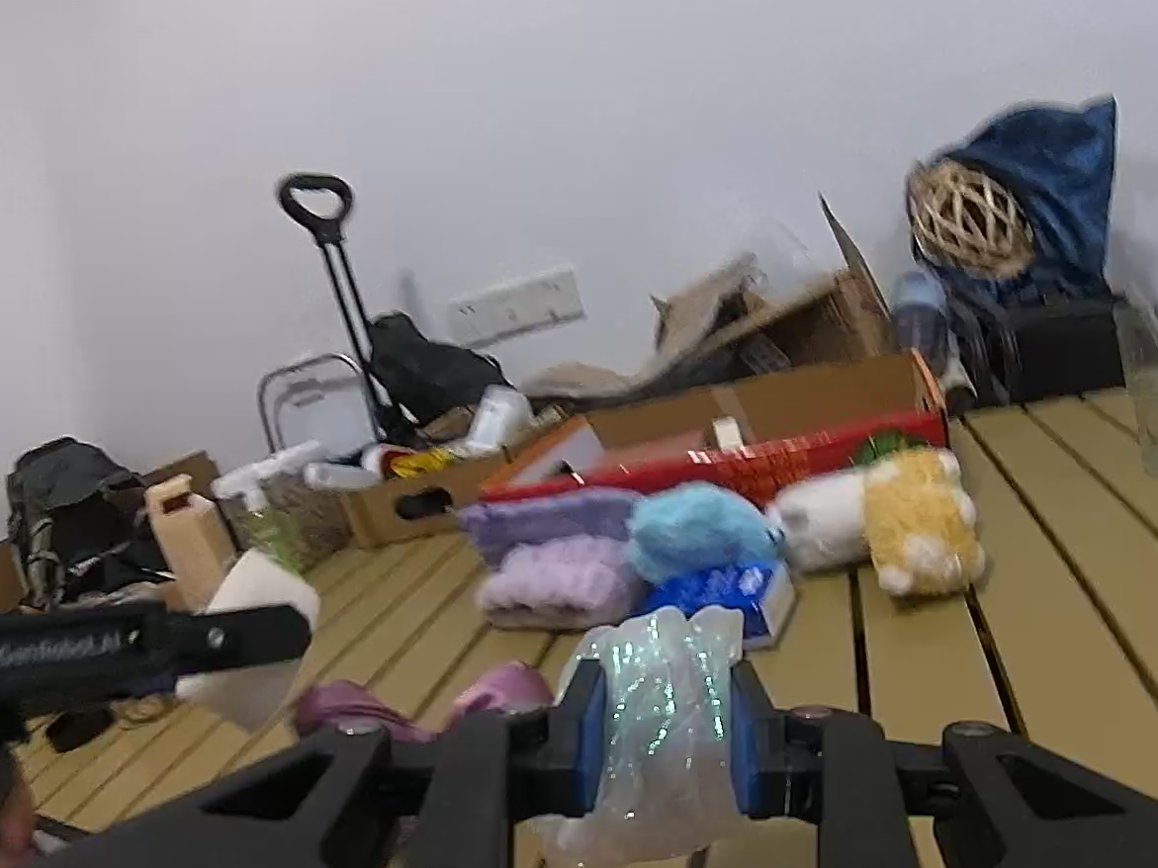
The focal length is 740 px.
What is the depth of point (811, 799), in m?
0.095
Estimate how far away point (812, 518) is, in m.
0.402
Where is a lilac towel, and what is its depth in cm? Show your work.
Pixel: (573, 583)
Edges: (560, 539), (560, 629)
Span in the image = 629 − 539 = 90 px
Actual span ≈ 5.5 cm
Distance from the camera = focal length × actual span ÷ span in the image = 740 × 5.5 ÷ 90 = 45.2 cm
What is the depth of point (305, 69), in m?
1.161
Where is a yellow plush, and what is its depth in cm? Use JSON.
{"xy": [924, 543], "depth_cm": 33.7}
